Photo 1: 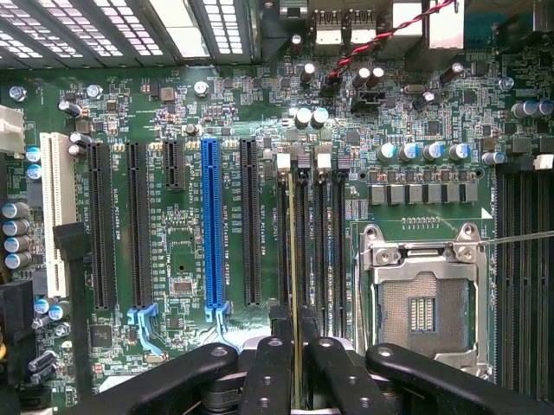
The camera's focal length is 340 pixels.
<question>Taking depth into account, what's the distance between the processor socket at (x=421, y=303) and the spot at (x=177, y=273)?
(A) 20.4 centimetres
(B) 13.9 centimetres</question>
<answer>(B)</answer>
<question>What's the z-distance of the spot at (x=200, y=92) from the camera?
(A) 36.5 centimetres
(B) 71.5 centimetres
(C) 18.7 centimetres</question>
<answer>(C)</answer>
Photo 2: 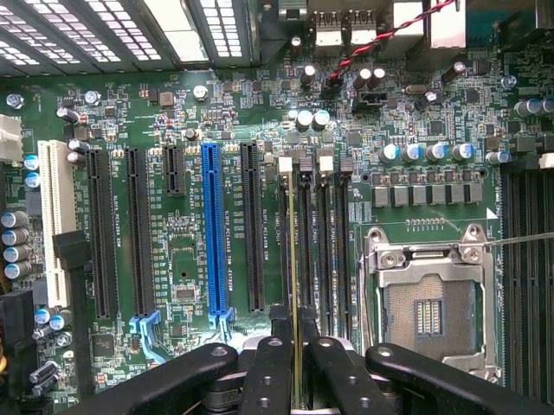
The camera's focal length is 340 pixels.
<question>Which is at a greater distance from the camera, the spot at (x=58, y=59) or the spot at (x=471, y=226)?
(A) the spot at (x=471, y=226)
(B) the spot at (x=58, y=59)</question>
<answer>(A)</answer>
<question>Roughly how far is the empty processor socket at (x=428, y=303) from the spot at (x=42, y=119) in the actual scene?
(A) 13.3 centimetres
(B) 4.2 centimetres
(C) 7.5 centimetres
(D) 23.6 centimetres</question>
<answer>(D)</answer>
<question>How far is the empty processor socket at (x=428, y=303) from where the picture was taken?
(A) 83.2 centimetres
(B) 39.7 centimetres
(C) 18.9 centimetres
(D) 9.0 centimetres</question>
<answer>(C)</answer>
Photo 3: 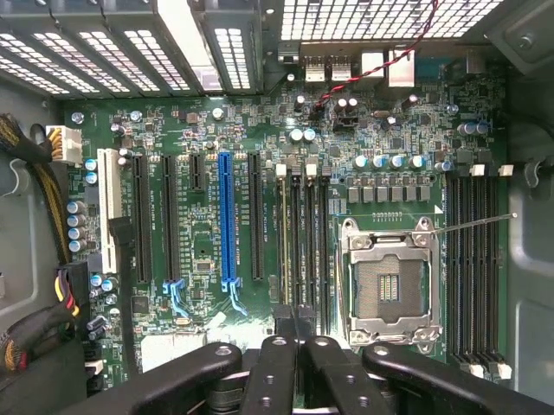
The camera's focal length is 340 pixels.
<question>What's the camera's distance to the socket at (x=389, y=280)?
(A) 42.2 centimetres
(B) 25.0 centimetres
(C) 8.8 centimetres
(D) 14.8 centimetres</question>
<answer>(B)</answer>
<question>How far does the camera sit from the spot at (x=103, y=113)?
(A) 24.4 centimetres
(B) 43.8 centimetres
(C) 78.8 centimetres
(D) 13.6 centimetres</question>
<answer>(A)</answer>
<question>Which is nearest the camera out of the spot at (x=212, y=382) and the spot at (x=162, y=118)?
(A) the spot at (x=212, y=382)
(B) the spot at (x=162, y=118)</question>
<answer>(A)</answer>
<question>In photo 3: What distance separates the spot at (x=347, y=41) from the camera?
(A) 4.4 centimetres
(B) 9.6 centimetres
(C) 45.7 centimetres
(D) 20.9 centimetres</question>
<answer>(D)</answer>
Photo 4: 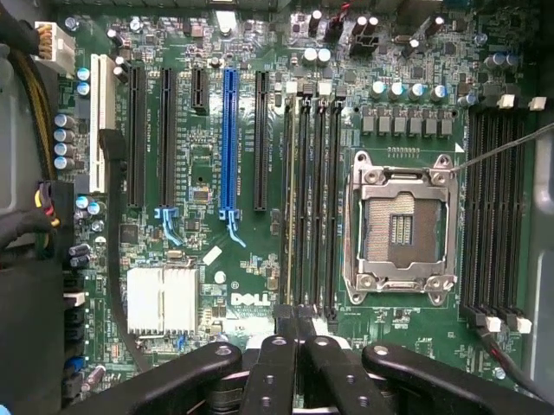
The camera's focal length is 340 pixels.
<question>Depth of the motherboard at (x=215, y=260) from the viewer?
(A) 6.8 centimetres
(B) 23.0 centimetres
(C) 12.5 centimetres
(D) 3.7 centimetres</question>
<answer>(B)</answer>
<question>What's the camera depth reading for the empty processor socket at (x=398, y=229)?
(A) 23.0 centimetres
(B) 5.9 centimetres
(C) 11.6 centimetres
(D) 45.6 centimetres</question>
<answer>(A)</answer>
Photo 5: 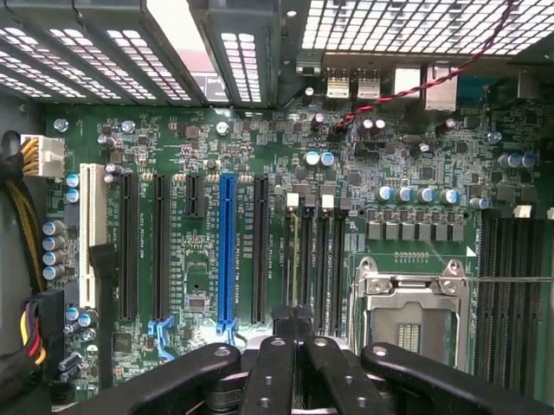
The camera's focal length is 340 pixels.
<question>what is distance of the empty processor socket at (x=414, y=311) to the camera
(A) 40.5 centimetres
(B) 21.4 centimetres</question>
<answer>(B)</answer>
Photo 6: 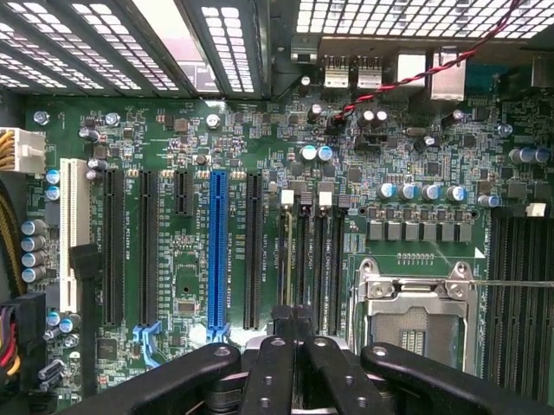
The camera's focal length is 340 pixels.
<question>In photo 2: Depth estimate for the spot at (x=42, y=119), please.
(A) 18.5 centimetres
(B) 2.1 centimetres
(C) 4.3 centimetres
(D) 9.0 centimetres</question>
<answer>(A)</answer>
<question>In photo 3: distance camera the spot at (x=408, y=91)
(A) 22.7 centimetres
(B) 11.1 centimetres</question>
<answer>(A)</answer>
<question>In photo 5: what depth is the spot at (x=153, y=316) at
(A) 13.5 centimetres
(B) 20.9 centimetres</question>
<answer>(B)</answer>
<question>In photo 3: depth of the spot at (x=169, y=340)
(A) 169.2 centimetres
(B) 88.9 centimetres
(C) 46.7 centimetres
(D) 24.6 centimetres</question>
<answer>(D)</answer>
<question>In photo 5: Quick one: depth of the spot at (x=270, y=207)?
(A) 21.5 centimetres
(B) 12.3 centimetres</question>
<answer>(A)</answer>
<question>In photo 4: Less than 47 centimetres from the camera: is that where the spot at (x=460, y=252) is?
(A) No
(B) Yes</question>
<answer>(B)</answer>
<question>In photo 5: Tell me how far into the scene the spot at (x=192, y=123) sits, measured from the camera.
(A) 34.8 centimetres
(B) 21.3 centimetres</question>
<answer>(B)</answer>
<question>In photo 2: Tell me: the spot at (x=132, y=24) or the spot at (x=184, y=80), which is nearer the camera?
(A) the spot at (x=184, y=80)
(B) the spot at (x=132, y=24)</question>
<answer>(B)</answer>
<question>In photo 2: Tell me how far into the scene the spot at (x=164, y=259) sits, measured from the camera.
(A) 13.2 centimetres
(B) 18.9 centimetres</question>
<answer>(B)</answer>
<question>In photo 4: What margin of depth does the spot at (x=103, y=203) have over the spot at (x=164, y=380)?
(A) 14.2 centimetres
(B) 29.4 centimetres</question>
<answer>(A)</answer>
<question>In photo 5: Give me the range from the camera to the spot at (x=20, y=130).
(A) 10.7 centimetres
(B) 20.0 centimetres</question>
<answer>(B)</answer>
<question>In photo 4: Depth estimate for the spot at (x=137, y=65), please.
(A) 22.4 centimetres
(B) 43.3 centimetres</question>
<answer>(A)</answer>
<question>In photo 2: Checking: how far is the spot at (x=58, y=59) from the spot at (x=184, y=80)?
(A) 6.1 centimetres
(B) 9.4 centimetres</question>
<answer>(A)</answer>
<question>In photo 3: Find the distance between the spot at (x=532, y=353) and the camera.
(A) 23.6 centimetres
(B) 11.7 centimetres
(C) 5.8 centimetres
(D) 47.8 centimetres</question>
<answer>(A)</answer>
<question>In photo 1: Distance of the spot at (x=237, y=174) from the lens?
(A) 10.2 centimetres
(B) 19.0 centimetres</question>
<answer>(B)</answer>
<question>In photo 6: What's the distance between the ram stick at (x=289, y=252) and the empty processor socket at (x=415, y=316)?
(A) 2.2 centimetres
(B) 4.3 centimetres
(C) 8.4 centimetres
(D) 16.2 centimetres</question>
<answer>(C)</answer>
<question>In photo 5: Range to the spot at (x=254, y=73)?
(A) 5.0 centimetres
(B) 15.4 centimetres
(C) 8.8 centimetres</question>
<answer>(B)</answer>
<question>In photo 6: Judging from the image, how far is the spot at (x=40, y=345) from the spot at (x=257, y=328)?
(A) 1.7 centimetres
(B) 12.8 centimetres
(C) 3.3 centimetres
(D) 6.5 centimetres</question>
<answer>(B)</answer>
